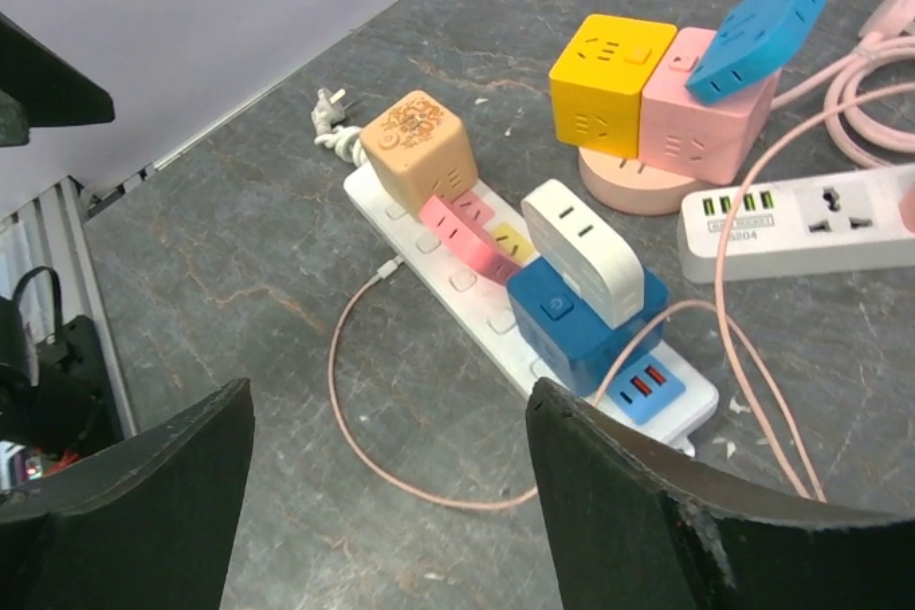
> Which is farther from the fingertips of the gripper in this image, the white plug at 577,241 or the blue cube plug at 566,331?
The blue cube plug.
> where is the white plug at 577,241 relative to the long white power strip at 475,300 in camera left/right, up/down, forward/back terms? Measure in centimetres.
Right 2.3 centimeters / up 1.9 centimeters / back 13.7 centimeters.
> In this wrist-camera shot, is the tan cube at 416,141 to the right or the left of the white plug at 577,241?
Left.
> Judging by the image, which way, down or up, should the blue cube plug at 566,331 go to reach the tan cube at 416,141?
Up.
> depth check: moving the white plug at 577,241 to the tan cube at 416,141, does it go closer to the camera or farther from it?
Farther.
